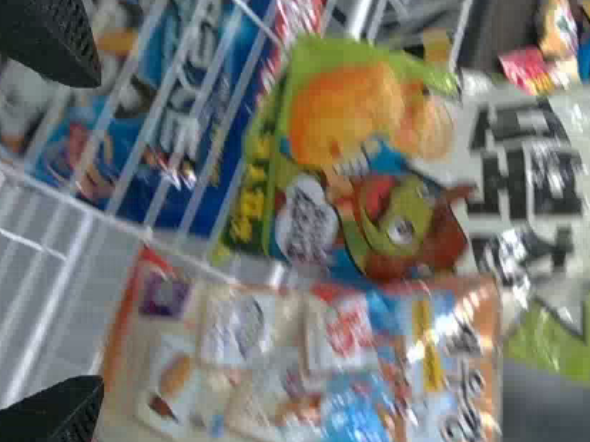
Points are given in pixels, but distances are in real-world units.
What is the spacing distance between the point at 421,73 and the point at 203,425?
223 millimetres

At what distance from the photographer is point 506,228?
27.2 centimetres

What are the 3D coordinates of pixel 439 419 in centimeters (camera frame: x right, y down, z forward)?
(5.9, 8.2, 22.6)

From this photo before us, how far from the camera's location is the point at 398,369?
235 mm

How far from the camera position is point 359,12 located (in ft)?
1.473

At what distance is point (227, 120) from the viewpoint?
15.49 inches

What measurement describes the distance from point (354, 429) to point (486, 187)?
0.451 feet

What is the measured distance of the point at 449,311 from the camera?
24.6cm

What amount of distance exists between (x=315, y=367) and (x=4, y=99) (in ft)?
1.107

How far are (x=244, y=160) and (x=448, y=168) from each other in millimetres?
121

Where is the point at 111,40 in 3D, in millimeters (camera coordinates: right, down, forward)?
(-132, -131, 416)

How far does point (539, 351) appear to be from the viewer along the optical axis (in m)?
0.269

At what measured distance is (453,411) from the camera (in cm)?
22.8

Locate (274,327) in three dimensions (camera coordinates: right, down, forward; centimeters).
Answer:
(-0.9, 4.8, 25.4)

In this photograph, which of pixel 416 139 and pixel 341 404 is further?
pixel 416 139

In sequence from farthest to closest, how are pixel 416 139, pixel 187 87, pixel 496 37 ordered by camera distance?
pixel 496 37 > pixel 187 87 > pixel 416 139

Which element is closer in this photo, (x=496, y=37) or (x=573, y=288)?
(x=573, y=288)

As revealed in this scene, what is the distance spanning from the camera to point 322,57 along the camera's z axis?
1.129 ft

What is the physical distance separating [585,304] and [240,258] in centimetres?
18.7

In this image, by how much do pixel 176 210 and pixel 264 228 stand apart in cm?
9.9

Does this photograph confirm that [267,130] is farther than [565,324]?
Yes

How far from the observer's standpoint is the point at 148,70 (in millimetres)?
403

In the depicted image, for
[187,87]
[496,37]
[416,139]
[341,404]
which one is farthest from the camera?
[496,37]
